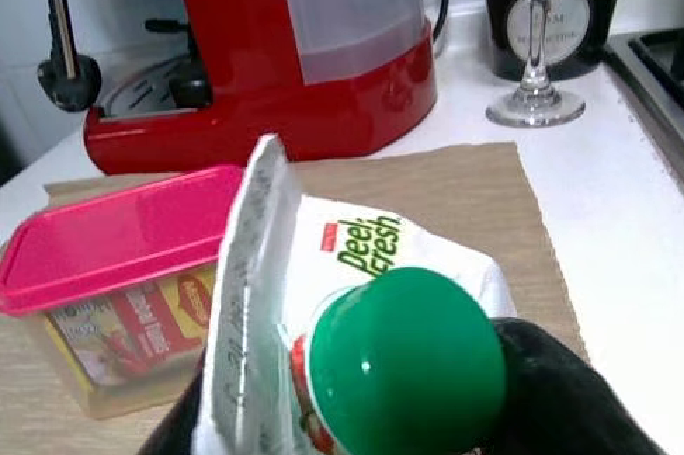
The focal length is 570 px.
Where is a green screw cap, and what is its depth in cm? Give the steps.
Position in the image: (408, 365)
Opposite edges: (320, 414), (493, 328)
Apparent size = √((493 − 320)² + (414 − 328)²) = 193 px
True size ≈ 2.5 cm
Depth = focal length × true size ÷ apparent size = 570 × 2.5 ÷ 193 = 7.4 cm
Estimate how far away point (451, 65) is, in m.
0.48
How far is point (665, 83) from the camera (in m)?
0.37
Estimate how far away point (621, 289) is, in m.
0.23
